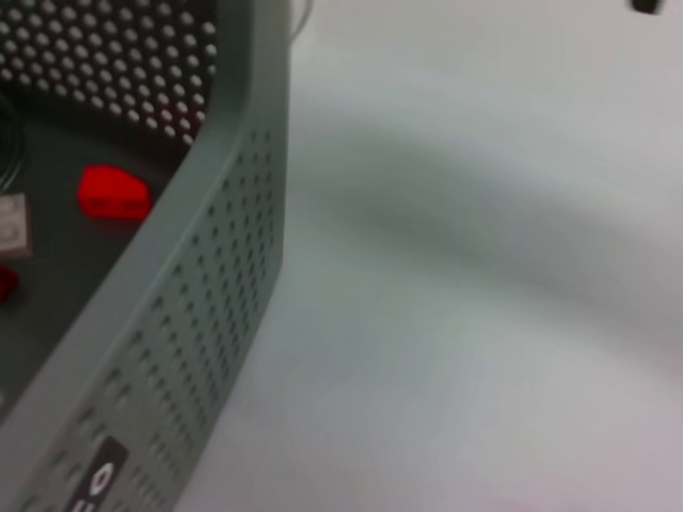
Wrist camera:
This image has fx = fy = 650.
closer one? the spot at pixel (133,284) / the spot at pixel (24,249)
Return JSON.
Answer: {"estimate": "spot at pixel (133,284)"}
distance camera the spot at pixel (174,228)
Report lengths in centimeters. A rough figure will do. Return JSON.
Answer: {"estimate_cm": 14}
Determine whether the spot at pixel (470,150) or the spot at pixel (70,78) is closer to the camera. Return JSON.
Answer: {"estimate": "spot at pixel (70,78)"}
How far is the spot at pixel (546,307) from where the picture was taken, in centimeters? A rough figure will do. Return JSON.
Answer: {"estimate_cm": 32}
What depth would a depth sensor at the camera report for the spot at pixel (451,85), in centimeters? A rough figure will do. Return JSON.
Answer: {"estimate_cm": 39}
